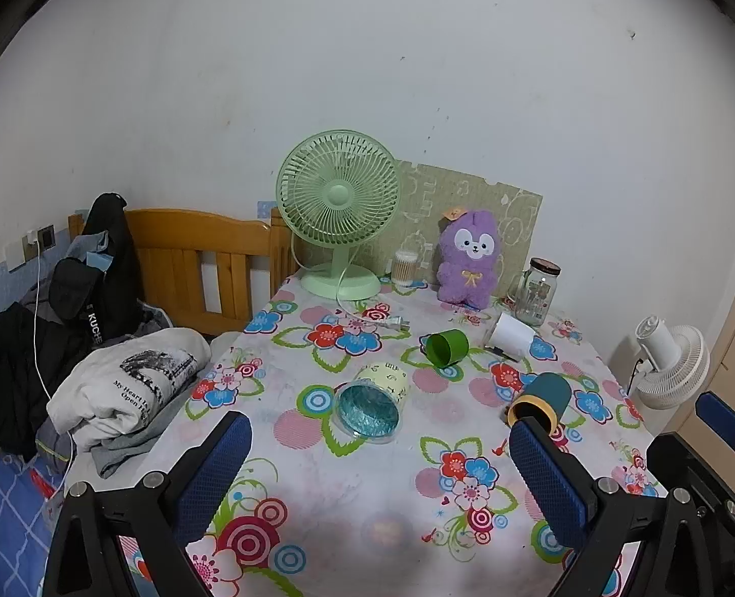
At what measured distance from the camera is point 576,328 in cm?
65.2

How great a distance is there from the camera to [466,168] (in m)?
0.65

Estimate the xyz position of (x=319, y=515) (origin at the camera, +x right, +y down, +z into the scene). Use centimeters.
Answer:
(-4.5, 19.3, 22.8)

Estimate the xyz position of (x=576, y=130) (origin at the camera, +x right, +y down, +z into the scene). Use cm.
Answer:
(50.9, -43.3, 56.2)

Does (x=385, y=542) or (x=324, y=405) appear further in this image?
(x=324, y=405)

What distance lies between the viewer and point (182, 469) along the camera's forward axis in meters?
0.07

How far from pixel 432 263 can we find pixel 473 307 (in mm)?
155

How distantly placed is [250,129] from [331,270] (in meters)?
0.42

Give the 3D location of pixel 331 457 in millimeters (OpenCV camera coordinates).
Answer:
(-39, 164, 291)

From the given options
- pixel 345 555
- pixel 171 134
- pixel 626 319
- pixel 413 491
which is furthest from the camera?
pixel 626 319

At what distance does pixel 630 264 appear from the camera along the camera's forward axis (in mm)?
665

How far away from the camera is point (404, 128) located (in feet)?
2.07

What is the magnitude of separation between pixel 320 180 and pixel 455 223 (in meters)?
0.33

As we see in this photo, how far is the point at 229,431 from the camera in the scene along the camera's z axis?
0.301ft

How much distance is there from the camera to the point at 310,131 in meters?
0.65

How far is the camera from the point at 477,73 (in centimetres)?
54.9

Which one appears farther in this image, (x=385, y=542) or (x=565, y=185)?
(x=565, y=185)

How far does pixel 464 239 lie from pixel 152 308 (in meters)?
0.93

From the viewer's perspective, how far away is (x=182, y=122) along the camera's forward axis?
64.4 cm

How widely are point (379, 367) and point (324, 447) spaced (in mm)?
107

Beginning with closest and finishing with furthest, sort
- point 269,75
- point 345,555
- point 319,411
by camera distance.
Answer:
point 345,555 < point 319,411 < point 269,75

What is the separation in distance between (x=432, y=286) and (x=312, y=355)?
1.335 feet
